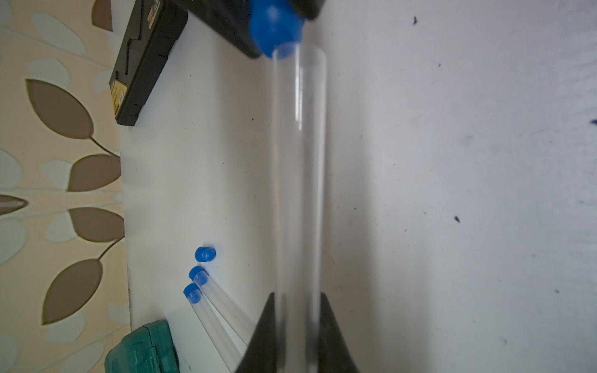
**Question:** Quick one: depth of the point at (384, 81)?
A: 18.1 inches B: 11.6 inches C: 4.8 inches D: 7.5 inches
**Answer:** C

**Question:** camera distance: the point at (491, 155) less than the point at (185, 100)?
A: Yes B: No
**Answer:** A

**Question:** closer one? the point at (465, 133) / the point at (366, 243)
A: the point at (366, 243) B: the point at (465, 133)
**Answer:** B

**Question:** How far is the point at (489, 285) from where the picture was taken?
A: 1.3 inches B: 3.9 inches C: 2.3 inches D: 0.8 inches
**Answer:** B

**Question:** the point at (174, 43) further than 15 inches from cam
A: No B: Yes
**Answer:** A

